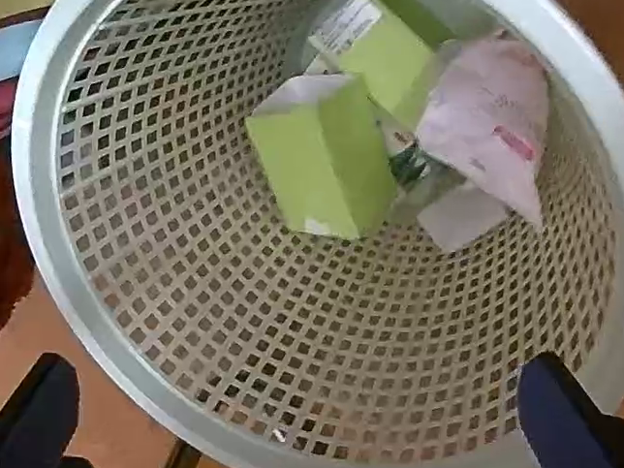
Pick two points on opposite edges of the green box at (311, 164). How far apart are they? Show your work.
True span: about 7.1 cm
Endpoints: (269, 182), (381, 135)
Span in pixels = sqrt((381 - 269)^2 + (182 - 135)^2) = 121 px
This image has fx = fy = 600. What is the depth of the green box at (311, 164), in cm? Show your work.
Distance from the camera = focal length * true span / span in pixels = 600 * 7.1 / 121 = 35.2 cm
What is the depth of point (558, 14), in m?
0.131
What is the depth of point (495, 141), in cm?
27.9
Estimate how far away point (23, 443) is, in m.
0.085
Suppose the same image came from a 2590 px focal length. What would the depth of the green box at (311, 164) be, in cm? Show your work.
Distance from the camera = focal length * true span / span in pixels = 2590 * 7.1 / 121 = 152.0 cm
